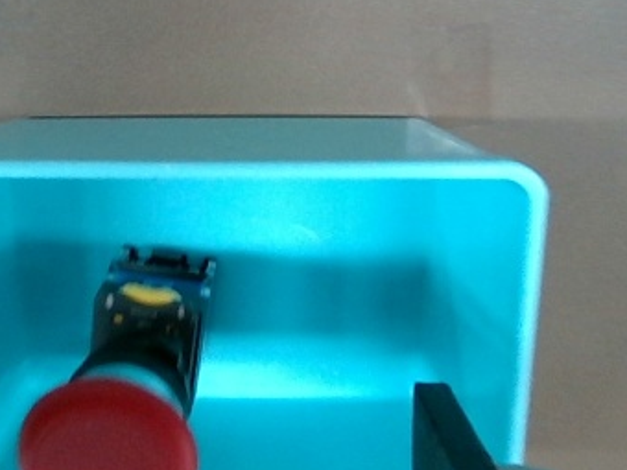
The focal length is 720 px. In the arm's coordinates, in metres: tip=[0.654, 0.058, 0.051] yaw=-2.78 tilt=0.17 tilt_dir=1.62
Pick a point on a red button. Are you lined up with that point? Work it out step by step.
Red button: pixel (111, 459)
Spot straight below the gripper: (206, 403)
Error right in the picture: about -0.019 m
Error up in the picture: about -0.005 m
Picture right, in the arm's axes = (cos(yaw), sin(yaw)) = (cos(-2.78), sin(-2.78)) = (-0.935, -0.354)
Picture up, in the arm's axes = (-sin(yaw), cos(yaw)) = (0.354, -0.935)
Move = error right * picture right + error up * picture up = -0.019 * (-0.935, -0.354) + (-0.005) * (0.354, -0.935) = (0.016, 0.011) m
Target = tip + move = (0.654, 0.058) + (0.016, 0.011) = (0.670, 0.069) m
Distance to move = sqrt(0.016^2 + 0.011^2) = 0.019 m
Lined up (within 0.02 m)? 0.019 < 0.02, so yes
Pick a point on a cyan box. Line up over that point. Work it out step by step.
Cyan box: pixel (192, 166)
Spot straight below the gripper: (206, 403)
Error right in the picture: about -0.001 m
Error up in the picture: about 0.056 m
Picture right, in the arm's axes = (cos(yaw), sin(yaw)) = (cos(-2.78), sin(-2.78)) = (-0.935, -0.354)
Picture up, in the arm's axes = (-sin(yaw), cos(yaw)) = (0.354, -0.935)
Move = error right * picture right + error up * picture up = -0.001 * (-0.935, -0.354) + 0.056 * (0.354, -0.935) = (0.021, -0.052) m
Target = tip + move = (0.654, 0.058) + (0.021, -0.052) = (0.675, 0.006) m
Distance to move = sqrt(0.021^2 + (-0.052)^2) = 0.056 m
Lined up already (within 0.02 m)? 0.056 >= 0.02, so no
